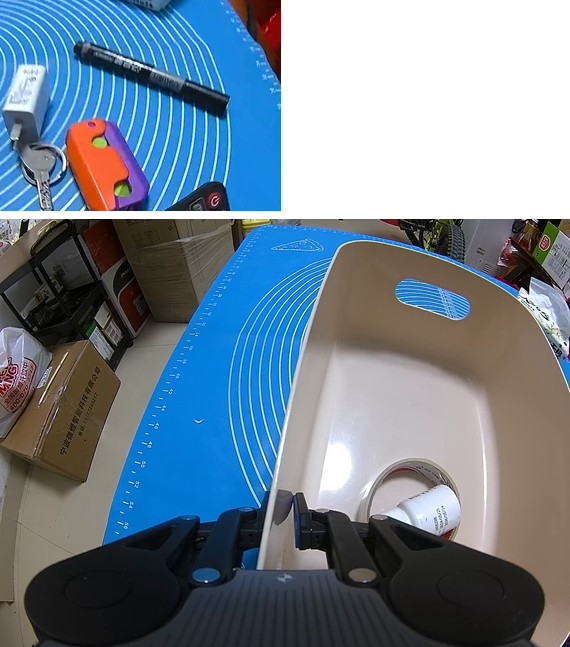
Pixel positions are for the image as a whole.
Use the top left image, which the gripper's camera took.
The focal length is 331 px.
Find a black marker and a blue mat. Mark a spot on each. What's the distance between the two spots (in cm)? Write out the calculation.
Black marker: at (150, 78), depth ≈ 27.4 cm
Blue mat: at (185, 147), depth ≈ 24.9 cm
Difference across the image ≈ 6.3 cm
Depth difference = 27.4 − 24.9 = 2.5 cm
Distance = √(difference across the image² + depth difference²) = √(6.3² + 2.5²) = 6.8 cm
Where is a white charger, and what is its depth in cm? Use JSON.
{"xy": [27, 98], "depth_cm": 21.3}
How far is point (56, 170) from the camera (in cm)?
22.4
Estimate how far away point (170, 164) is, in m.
0.24
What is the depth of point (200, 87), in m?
0.27
